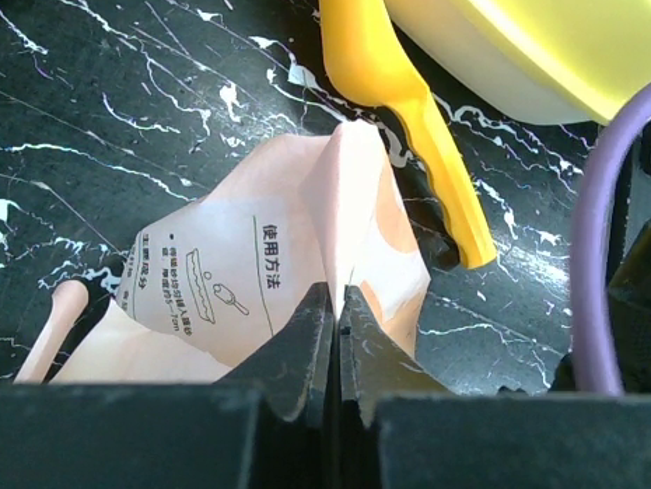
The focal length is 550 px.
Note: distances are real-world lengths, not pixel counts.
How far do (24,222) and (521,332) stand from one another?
0.998 ft

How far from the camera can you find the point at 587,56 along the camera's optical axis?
296 millimetres

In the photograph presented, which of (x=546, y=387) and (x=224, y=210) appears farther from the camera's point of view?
(x=546, y=387)

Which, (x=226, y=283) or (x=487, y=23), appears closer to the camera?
(x=226, y=283)

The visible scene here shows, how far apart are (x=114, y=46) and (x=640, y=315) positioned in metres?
0.26

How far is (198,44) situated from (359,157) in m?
0.19

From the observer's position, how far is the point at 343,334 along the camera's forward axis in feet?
0.35

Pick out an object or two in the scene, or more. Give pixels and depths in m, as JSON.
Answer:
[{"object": "box", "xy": [564, 0], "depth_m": 0.273}, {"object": "bench", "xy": [102, 97], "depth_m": 0.269}, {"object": "litter bag", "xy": [242, 286], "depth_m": 0.179}]

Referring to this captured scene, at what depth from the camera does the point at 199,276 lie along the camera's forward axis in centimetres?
19.3

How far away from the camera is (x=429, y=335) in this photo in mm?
335

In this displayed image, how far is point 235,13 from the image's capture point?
0.31 meters

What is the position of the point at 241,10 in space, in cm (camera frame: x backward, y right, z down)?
(-31.1, -4.8, -13.5)

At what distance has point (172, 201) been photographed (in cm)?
27.7

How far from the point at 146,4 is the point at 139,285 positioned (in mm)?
156

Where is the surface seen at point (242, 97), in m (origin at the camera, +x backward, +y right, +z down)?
(-0.303, -0.046, -0.082)

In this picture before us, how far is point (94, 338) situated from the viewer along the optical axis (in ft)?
0.77

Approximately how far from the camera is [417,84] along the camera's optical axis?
0.985ft
